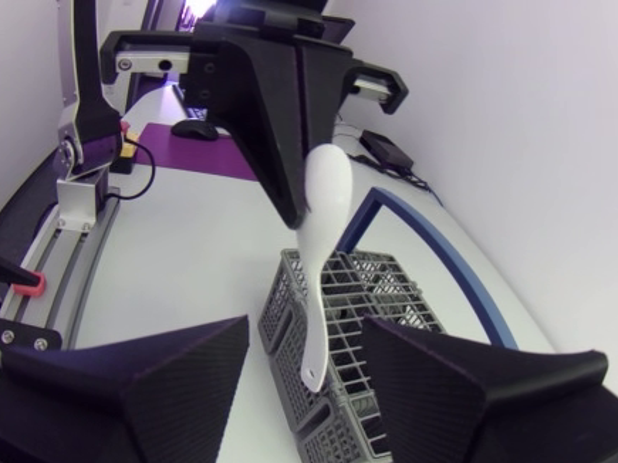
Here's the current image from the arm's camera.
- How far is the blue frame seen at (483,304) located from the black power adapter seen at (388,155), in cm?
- 95.0 centimetres.
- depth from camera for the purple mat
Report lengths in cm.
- 71.8 centimetres.
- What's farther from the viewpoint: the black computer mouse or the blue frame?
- The black computer mouse.
